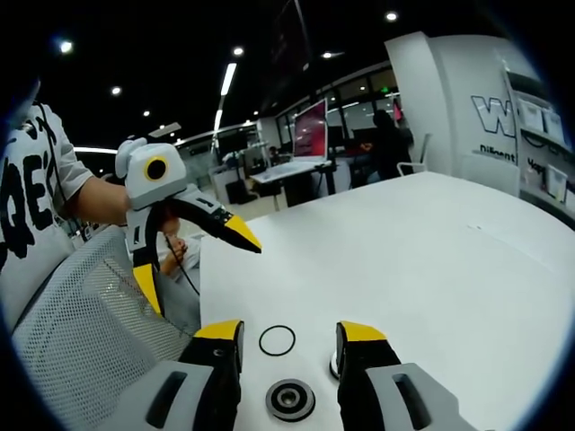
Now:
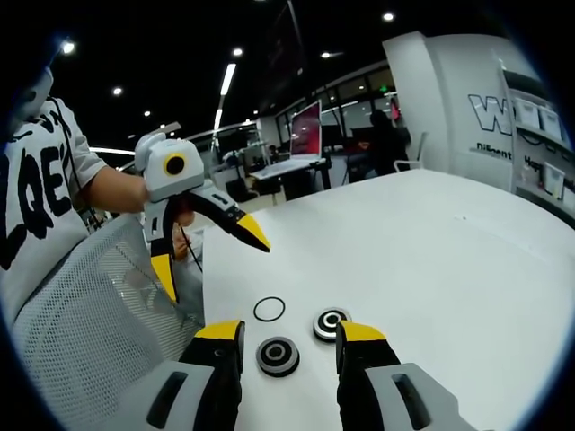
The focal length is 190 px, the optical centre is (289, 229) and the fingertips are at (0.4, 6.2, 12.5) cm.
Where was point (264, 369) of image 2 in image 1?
[276, 415]
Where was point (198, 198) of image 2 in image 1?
[182, 204]
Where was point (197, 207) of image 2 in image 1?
[182, 214]
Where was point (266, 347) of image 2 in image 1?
[277, 392]
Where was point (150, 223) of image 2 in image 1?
[132, 232]
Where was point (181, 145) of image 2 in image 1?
[162, 149]
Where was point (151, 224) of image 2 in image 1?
[133, 233]
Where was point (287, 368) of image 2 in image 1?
[302, 415]
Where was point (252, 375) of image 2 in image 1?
[262, 418]
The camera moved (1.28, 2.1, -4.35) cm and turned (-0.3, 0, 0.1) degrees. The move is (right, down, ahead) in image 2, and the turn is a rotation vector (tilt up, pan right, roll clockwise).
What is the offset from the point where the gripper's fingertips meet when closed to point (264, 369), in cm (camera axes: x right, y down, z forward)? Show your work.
Match in image 1: (276, 415)
Lens distortion: too large to triangulate
Estimated depth ≈ 14.5 cm
Right of the camera ≈ -2.4 cm
Down from the camera ≈ 13.4 cm
Offset = (right, down, depth) - fingertips = (-2.4, 13.4, 14.5) - (0.4, 6.2, 12.5) = (-2.8, 7.2, 2.0) cm
Would closing now pinch that exact spot? no
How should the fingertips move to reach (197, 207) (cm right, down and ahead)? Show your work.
Match in image 1: (182, 214)
Lens distortion: too large to triangulate
Estimated depth ≈ 22.5 cm
Right of the camera ≈ -12.0 cm
Down from the camera ≈ -2.8 cm
Offset = (right, down, depth) - fingertips = (-12.0, -2.8, 22.5) - (0.4, 6.2, 12.5) = (-12.4, -9.0, 10.0) cm
Would closing now pinch that exact spot? no
